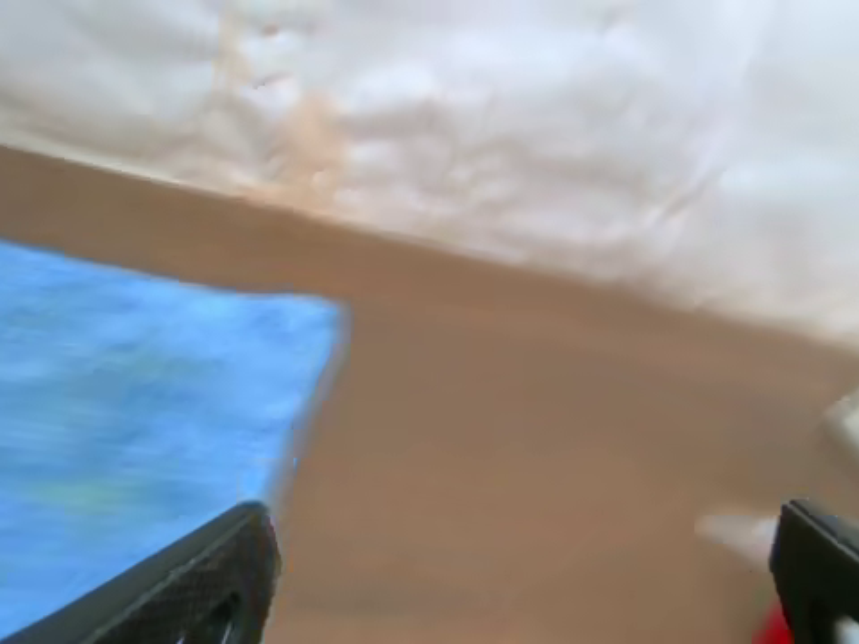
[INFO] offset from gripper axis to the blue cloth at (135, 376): 22.8 centimetres to the left, 10.0 centimetres down
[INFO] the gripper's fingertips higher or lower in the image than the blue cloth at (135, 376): lower
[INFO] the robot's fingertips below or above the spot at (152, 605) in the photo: above
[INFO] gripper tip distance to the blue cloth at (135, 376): 31.8 centimetres
